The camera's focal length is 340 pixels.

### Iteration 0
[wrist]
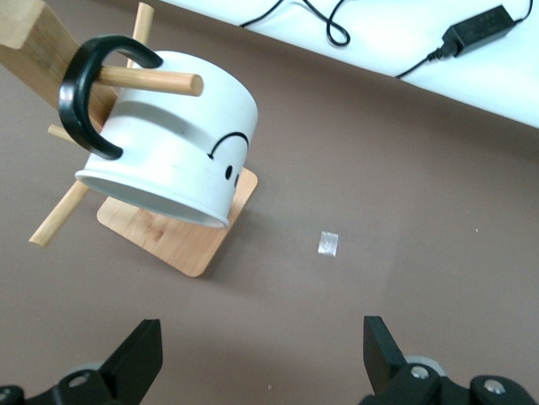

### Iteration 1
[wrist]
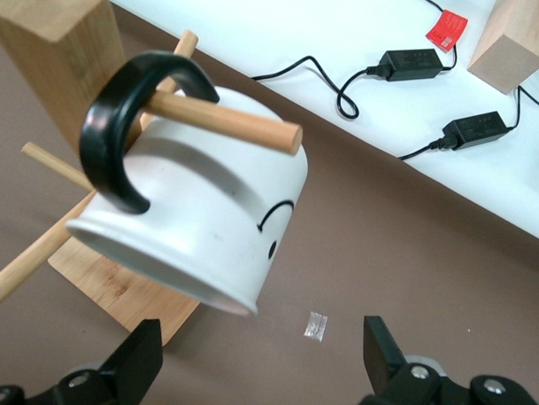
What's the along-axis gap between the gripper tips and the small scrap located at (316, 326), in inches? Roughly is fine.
About 9 inches.
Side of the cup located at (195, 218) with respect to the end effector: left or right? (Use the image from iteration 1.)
Left.
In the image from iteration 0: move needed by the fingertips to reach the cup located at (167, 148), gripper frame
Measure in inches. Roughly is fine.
Left: 2 inches / up: 3 inches / forward: 1 inch.
